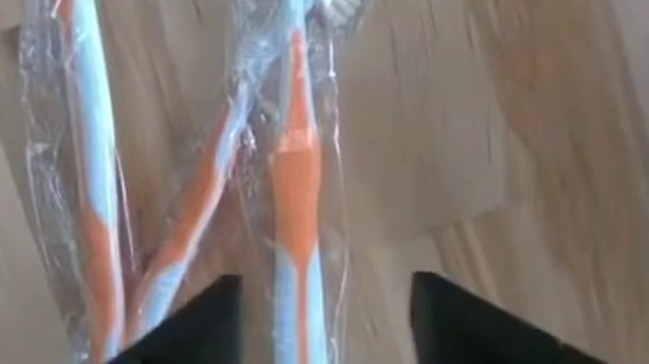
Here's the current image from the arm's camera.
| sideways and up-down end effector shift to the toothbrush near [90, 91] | Left: 6.2 cm / up: 2.9 cm. |
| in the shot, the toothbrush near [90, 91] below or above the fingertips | Above. |
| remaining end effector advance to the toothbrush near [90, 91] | 5.5 cm. |
